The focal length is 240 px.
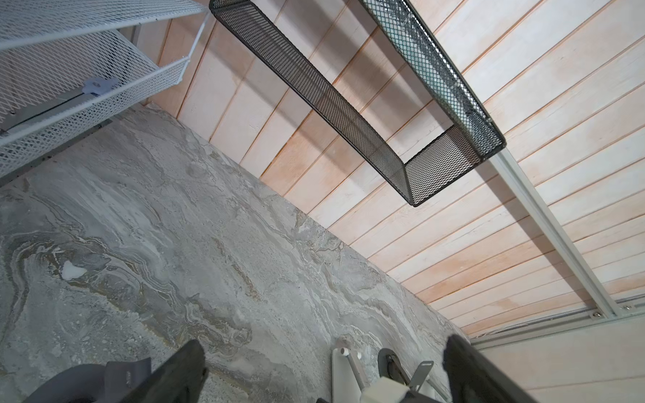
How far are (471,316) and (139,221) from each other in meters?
0.924

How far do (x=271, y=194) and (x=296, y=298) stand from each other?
221 millimetres

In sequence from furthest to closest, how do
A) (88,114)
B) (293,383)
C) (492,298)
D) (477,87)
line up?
(492,298) > (477,87) > (293,383) > (88,114)

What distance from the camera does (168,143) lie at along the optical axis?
0.446 meters

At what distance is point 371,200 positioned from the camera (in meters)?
0.557

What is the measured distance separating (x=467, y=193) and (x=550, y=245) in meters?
0.267

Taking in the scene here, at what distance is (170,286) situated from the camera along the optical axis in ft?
1.077

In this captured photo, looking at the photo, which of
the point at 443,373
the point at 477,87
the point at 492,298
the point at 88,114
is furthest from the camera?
the point at 492,298

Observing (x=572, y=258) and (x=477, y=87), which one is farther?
(x=572, y=258)

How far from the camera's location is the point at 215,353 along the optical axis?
32.1 centimetres

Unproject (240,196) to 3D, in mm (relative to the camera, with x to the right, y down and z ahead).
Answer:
(-164, -8, 490)

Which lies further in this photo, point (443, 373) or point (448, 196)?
point (443, 373)

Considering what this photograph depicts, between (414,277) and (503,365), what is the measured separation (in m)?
0.442

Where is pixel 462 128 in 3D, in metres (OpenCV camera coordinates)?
(0.172, -0.083, 0.301)

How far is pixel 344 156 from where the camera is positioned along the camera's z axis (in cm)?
50.1

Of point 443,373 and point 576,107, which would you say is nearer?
point 576,107

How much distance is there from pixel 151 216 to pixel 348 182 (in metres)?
0.358

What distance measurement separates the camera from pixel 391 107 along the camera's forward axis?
1.431 ft

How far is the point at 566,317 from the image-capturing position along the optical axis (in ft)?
2.301

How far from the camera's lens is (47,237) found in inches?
10.85

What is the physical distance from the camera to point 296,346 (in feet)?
1.310

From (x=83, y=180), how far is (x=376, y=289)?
23.50 inches

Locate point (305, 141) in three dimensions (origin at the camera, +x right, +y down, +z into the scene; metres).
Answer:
(-0.034, -0.110, 0.489)
